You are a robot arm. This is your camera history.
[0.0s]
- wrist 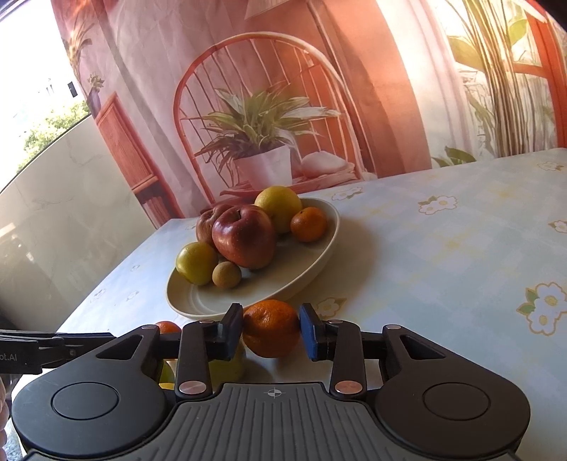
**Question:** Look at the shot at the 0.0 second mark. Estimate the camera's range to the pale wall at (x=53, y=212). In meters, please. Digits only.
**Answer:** 0.801

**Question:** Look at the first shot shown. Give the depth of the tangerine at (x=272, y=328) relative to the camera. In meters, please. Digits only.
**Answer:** 0.126

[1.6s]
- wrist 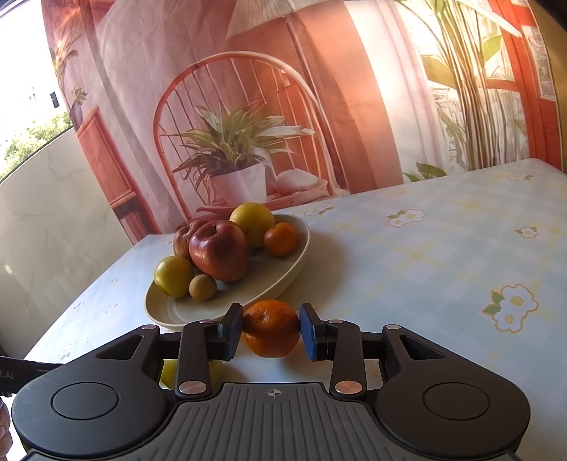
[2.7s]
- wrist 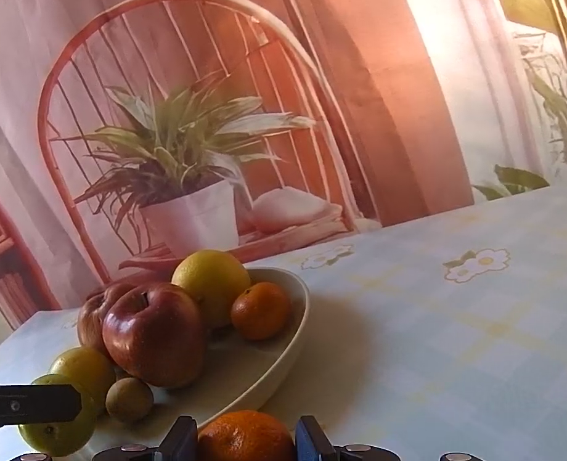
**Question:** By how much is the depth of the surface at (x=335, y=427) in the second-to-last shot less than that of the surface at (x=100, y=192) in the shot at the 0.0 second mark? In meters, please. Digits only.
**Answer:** 0.848

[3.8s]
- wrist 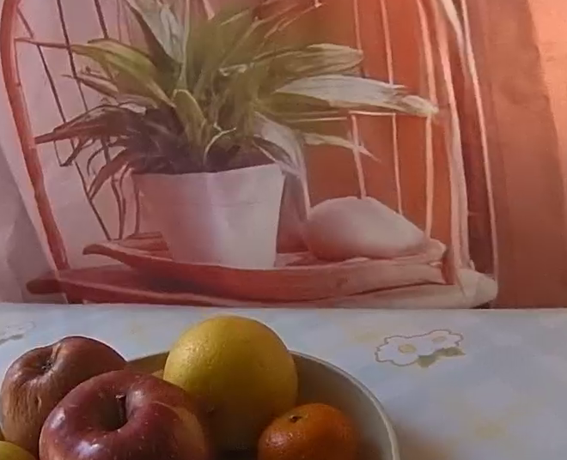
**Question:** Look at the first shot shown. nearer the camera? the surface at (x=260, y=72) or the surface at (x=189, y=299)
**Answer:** surface at (x=189, y=299)

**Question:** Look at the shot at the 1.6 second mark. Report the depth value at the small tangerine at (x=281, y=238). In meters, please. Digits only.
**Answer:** 0.270

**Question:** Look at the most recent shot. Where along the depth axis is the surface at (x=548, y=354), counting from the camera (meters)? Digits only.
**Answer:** 0.285

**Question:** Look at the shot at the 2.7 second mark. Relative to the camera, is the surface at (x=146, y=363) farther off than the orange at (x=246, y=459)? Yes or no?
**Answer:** Yes

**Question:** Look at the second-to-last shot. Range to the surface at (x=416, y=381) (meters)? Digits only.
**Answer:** 0.197

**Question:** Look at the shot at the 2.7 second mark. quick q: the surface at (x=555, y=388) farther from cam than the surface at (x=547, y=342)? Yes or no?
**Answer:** No

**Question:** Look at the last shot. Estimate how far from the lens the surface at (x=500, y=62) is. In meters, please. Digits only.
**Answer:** 0.386

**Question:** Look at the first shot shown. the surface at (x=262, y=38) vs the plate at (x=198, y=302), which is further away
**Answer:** surface at (x=262, y=38)

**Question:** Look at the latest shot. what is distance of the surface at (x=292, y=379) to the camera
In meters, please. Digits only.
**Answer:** 0.246

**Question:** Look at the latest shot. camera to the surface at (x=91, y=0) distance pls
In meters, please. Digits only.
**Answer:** 0.474

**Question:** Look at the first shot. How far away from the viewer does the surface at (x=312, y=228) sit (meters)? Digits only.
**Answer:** 0.255

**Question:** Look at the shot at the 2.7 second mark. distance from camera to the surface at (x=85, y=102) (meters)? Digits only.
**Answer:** 0.533

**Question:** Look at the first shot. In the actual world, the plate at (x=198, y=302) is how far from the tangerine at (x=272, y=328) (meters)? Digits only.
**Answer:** 0.151

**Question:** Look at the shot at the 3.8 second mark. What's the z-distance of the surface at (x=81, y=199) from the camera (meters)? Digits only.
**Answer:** 0.570

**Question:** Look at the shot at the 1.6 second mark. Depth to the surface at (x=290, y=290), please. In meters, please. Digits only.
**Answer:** 0.234

